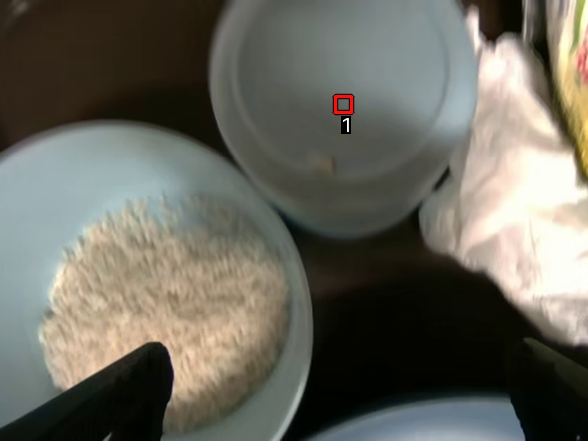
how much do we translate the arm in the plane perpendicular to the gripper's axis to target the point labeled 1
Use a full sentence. To aim the arm at the point labeled 1, jog it 2 mm right and 58 mm up.
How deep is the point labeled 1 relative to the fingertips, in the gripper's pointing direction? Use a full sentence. Along the gripper's pointing direction, the point labeled 1 lies ahead of the fingertips by 10 mm.
